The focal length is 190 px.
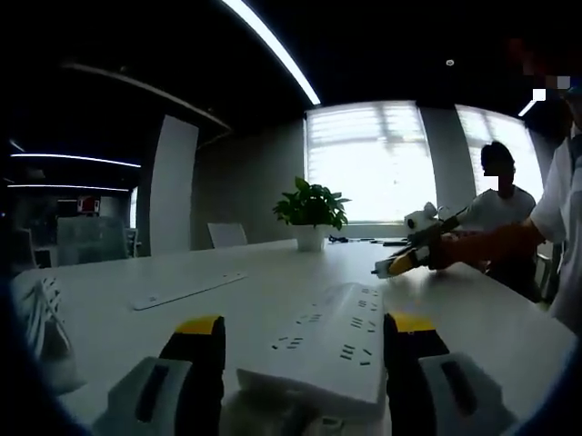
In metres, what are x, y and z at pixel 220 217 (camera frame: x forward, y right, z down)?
(3.110, -1.355, -0.199)

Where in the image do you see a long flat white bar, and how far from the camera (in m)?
[182, 291], 0.296 m

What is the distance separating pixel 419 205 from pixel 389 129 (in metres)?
1.09

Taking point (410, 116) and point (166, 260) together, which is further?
point (410, 116)

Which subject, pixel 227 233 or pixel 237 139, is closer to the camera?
pixel 227 233

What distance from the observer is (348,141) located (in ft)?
7.76

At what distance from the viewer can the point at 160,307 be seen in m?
0.21

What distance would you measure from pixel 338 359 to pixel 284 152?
284.4 centimetres

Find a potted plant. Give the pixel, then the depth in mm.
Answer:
(311,213), 902 mm

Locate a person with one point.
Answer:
(496,203)

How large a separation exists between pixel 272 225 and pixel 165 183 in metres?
1.68

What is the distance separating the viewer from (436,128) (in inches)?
72.12

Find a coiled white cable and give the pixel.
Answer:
(36, 318)

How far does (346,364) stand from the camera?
9.3 cm

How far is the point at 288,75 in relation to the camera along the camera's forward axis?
197.5 cm

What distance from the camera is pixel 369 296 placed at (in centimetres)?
21.3

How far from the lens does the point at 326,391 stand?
0.07 metres

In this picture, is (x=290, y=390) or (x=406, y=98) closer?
(x=290, y=390)

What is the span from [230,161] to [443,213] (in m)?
3.32

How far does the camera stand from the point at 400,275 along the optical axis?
0.39 meters

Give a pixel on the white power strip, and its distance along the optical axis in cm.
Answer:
(323, 345), 11.4 cm

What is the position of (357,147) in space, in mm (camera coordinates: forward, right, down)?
(2322, 776, -1087)
